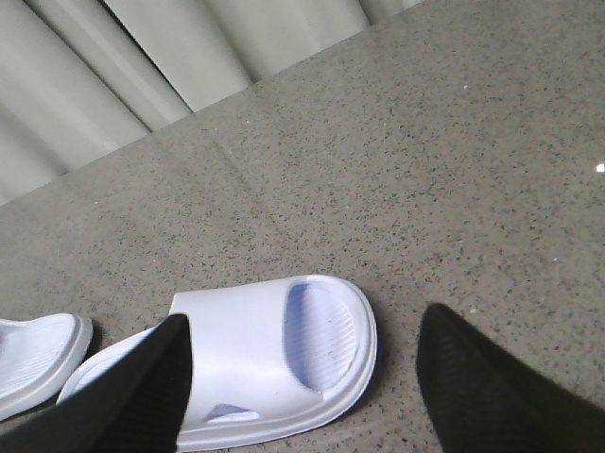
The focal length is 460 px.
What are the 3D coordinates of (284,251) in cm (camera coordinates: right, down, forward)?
(-1.8, 2.8, 37.1)

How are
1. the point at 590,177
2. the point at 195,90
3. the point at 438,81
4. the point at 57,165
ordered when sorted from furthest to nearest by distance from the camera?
1. the point at 57,165
2. the point at 195,90
3. the point at 438,81
4. the point at 590,177

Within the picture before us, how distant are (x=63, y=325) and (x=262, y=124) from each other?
0.939 ft

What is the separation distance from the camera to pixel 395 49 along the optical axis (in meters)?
0.499

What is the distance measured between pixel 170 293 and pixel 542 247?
0.955ft

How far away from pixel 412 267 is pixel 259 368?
0.117 metres

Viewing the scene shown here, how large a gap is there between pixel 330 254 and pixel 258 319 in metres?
0.091

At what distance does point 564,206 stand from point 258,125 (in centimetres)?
34.4

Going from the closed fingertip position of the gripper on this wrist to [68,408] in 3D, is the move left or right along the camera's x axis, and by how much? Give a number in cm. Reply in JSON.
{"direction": "left", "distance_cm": 3.9}

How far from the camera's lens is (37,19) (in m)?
0.566

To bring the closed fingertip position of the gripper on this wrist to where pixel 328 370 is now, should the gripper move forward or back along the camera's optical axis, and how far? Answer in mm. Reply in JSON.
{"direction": "forward", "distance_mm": 141}

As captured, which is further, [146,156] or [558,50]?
[146,156]

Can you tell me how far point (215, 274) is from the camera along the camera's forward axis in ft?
1.288

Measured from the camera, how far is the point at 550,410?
0.069 m

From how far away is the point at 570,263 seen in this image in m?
0.254

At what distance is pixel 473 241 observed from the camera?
0.961 ft

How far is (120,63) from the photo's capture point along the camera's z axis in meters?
0.599

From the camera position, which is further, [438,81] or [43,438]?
[438,81]

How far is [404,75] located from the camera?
1.498 ft

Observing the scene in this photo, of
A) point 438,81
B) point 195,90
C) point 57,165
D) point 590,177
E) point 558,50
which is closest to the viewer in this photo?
point 590,177

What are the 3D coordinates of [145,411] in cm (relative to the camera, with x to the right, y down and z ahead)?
(-2.8, 3.5, 8.2)

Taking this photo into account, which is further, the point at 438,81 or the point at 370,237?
the point at 438,81

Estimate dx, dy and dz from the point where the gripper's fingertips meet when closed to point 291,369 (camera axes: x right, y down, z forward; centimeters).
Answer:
(-0.8, 5.0, 13.1)

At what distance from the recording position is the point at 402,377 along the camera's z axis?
0.256 m

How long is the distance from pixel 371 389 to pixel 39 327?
317 millimetres

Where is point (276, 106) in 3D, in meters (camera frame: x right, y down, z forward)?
(-0.035, -0.130, 0.545)

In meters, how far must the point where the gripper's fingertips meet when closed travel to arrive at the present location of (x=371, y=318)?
0.148
